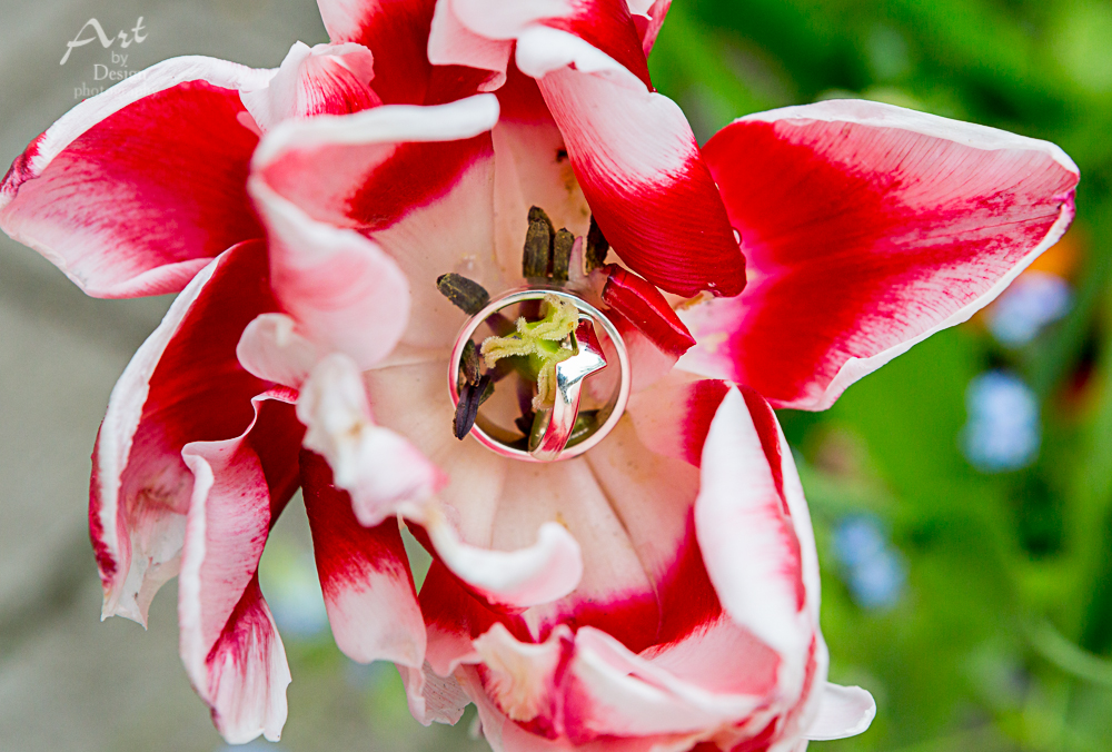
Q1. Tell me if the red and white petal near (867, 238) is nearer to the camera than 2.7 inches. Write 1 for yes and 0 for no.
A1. 0

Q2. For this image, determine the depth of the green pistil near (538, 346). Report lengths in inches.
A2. 6.2 inches from the camera.

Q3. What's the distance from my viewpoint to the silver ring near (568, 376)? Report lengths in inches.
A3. Approximately 6.1 inches.

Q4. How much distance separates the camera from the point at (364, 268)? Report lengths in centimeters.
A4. Estimated at 12.4 centimeters.

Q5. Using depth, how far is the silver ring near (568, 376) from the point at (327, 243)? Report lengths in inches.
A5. They're about 1.6 inches apart.

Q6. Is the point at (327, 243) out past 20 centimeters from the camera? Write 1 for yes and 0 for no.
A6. 0

